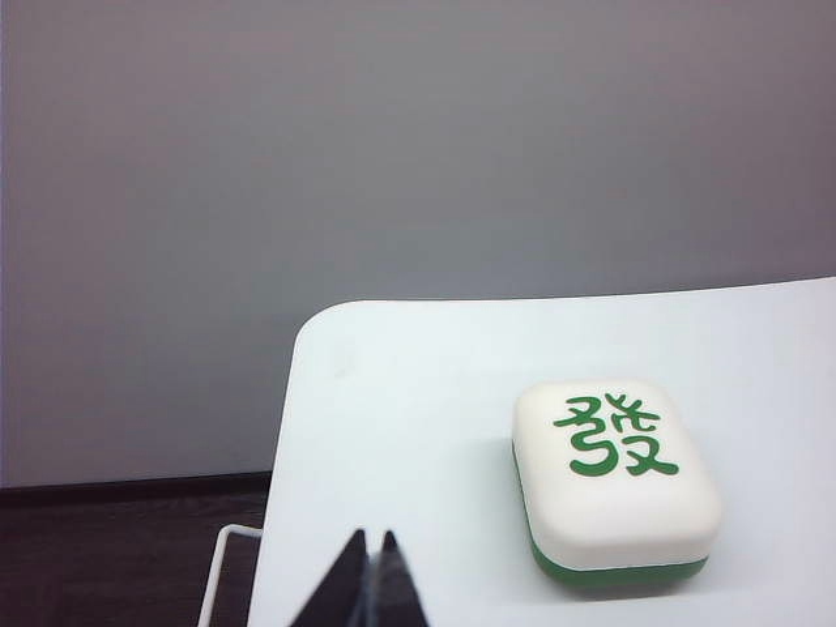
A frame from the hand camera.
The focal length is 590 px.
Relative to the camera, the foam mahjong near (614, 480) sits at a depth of 0.26 meters.
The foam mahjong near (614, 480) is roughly 0.08 meters across.
